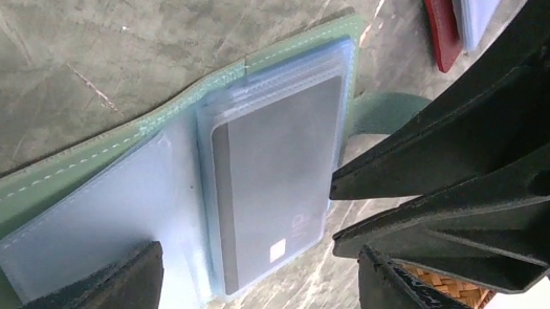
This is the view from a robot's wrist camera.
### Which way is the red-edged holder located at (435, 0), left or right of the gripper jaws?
Right

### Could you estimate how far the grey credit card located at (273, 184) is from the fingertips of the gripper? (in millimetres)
31 millimetres

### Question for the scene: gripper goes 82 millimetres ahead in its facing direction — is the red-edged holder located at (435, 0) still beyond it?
Yep

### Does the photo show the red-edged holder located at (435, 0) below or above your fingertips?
Above

